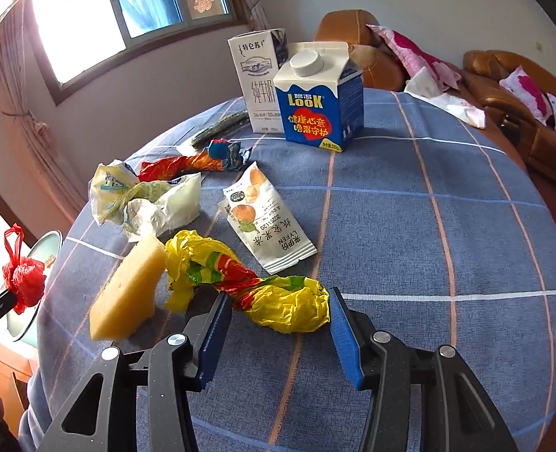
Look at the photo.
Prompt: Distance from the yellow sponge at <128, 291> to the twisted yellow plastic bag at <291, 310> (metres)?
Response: 0.097 metres

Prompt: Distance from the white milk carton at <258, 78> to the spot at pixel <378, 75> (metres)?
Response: 0.887 metres

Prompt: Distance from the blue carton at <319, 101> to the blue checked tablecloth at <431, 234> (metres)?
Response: 0.153 metres

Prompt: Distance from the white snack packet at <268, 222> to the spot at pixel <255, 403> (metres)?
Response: 0.112 metres

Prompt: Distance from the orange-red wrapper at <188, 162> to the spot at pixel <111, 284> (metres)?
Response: 0.166 metres

